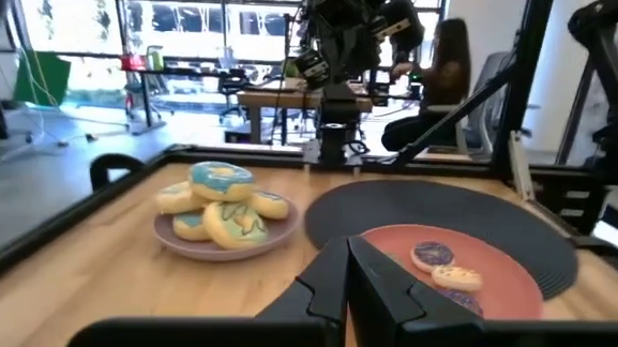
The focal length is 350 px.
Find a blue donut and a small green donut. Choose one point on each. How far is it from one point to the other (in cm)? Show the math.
Blue donut: pixel (223, 183), depth: about 41.7 cm
Small green donut: pixel (235, 225), depth: about 40.4 cm
Difference across the image: about 5.2 cm
Depth difference = 41.7 - 40.4 = 1.3 cm
Total distance = sqrt(difference across the image^2 + depth difference^2) = sqrt(5.2^2 + 1.3^2) = 5.4 cm
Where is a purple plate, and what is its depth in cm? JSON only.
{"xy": [197, 250], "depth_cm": 39.5}
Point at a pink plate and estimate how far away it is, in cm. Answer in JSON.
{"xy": [509, 296], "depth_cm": 35.3}
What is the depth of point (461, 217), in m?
0.56
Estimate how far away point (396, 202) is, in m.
0.60
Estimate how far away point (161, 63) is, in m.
4.03
